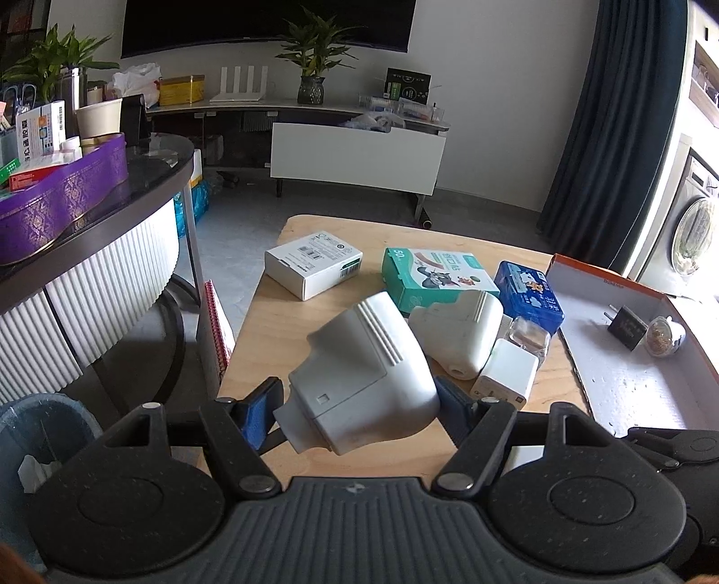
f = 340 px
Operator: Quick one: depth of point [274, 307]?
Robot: 280 mm.
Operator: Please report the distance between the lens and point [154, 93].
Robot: 1004 mm.
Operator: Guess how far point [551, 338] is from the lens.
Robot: 298 mm.
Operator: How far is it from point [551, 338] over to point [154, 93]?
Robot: 1571 mm.
